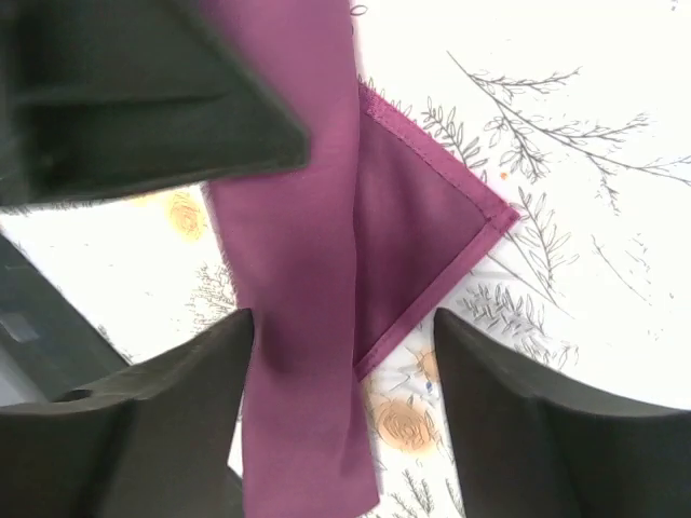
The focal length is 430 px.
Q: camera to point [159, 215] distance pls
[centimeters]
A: 21.8 cm.
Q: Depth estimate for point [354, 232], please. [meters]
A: 0.161 m.
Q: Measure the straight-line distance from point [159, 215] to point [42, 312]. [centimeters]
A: 14.5 cm.
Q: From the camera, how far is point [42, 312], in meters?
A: 0.289 m.
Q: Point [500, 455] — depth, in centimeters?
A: 8.3 cm.
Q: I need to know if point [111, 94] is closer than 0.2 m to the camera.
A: Yes.
